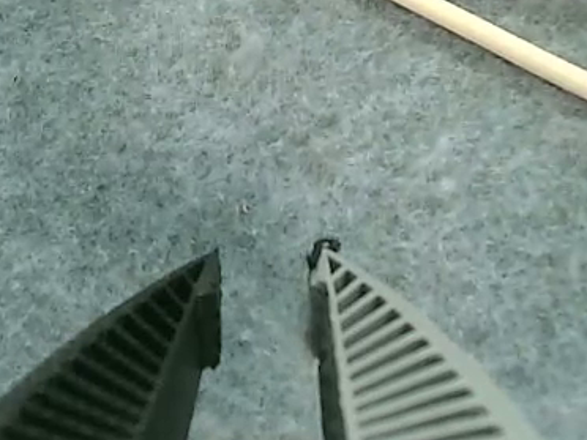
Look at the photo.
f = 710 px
From where the camera sits, does the surface at x=177, y=372 lie nearer than the surface at x=545, y=0? Answer: Yes
Depth reading at the surface at x=518, y=327? Answer: About 0.156 meters
What's the distance to the surface at x=335, y=186 from the camera position? Answer: About 0.168 meters
